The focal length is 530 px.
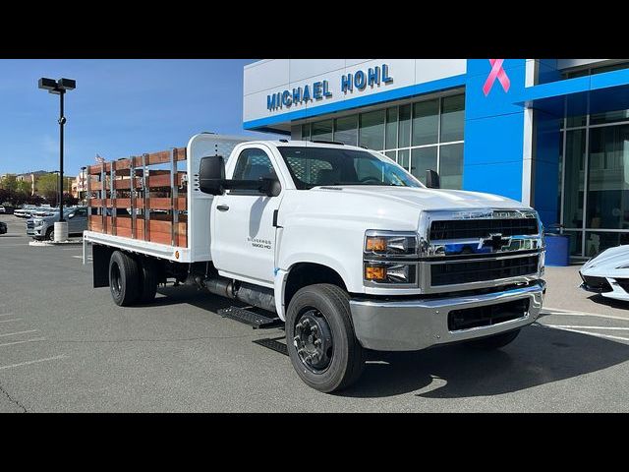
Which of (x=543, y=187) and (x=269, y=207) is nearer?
(x=269, y=207)

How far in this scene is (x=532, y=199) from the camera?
1402 cm

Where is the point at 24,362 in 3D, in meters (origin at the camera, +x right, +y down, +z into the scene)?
(-2.81, 1.22, 5.16)

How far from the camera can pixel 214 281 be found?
6301mm

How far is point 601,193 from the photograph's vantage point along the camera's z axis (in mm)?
15211

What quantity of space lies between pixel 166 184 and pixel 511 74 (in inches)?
424

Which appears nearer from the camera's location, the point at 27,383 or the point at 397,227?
the point at 397,227

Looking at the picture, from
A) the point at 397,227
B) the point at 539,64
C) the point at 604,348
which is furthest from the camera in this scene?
the point at 539,64

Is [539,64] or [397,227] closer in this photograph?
[397,227]

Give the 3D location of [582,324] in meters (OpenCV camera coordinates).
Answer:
(3.46, 1.15, 6.91)

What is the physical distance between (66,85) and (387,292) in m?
23.8

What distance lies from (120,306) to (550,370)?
5999mm

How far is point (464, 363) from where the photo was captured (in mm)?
5156

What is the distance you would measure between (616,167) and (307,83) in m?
11.1

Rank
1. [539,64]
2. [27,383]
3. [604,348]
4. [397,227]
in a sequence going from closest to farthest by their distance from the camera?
[397,227] < [27,383] < [604,348] < [539,64]

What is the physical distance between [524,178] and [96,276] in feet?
35.3

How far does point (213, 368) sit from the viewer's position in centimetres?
494

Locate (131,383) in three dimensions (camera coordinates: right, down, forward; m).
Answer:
(-1.55, 1.24, 4.51)

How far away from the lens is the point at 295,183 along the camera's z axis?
5008 millimetres

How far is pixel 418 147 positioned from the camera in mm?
18656

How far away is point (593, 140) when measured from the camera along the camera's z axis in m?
15.4

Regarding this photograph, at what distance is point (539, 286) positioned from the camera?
4625mm

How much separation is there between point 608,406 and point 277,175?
3383 mm
